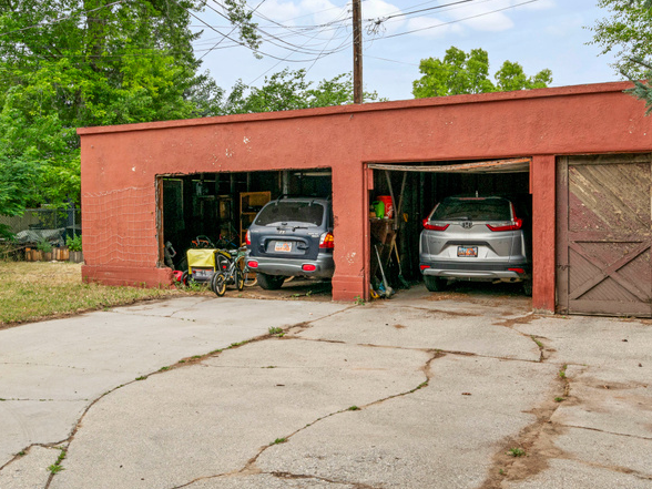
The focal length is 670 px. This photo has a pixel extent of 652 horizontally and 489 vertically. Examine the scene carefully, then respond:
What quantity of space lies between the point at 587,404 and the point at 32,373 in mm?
4989

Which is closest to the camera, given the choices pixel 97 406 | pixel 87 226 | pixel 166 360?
pixel 97 406

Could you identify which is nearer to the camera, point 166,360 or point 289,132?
point 166,360

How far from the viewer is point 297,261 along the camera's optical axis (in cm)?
1135

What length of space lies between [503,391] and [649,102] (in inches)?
114

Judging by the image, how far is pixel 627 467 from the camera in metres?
3.98

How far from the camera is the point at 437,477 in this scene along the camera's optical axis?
3.84m

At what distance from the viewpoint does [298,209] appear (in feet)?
38.2

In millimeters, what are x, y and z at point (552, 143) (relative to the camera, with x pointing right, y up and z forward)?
(3158, 1408, 9319)

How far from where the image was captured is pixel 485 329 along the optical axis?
8519 millimetres

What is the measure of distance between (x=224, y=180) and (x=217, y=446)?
1305cm

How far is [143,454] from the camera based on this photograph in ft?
14.0

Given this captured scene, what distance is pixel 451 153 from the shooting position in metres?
9.98

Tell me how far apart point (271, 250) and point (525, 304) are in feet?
14.0

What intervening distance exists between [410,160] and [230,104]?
30670 mm

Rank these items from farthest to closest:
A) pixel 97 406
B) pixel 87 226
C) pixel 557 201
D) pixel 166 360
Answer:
pixel 87 226
pixel 557 201
pixel 166 360
pixel 97 406

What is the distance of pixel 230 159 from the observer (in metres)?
11.8

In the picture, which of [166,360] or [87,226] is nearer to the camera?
[166,360]

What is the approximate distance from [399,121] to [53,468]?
7.58m

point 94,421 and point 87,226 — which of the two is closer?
point 94,421

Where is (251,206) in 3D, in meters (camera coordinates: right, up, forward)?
(-1.90, 0.97, 17.15)

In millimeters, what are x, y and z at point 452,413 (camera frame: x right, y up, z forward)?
(955, -1263, 5089)

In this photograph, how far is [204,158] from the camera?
1208cm
